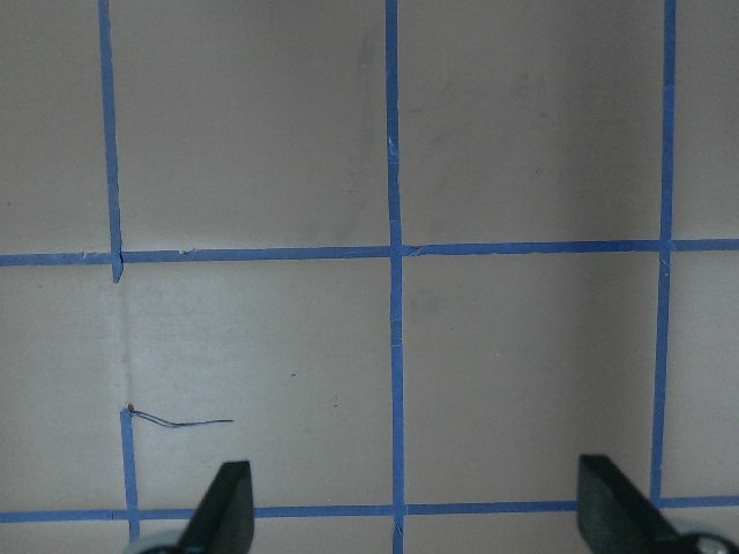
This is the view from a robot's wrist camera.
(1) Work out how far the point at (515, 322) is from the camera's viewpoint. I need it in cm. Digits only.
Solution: 48.0
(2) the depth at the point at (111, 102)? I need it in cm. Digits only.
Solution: 45.8
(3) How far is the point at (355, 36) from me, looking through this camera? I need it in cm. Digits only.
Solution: 45.4
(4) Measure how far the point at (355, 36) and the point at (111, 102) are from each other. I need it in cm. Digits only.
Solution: 21.7
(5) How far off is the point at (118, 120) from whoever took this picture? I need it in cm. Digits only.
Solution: 46.0
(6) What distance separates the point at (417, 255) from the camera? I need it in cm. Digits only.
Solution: 47.3
